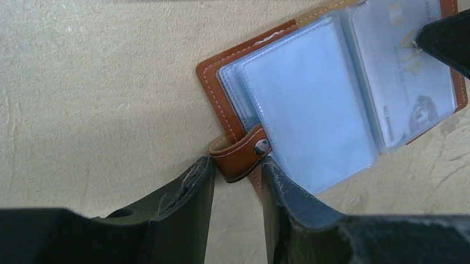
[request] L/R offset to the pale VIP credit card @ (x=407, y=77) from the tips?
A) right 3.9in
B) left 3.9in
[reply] A)
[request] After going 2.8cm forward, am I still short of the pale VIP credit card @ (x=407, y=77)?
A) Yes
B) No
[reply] A)
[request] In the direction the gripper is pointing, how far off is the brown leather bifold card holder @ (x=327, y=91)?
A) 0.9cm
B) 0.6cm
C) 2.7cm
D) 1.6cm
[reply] C)
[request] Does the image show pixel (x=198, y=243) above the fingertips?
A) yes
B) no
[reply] B)
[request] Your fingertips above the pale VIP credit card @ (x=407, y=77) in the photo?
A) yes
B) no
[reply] B)
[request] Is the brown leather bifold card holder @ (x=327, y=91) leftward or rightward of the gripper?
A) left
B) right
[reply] B)
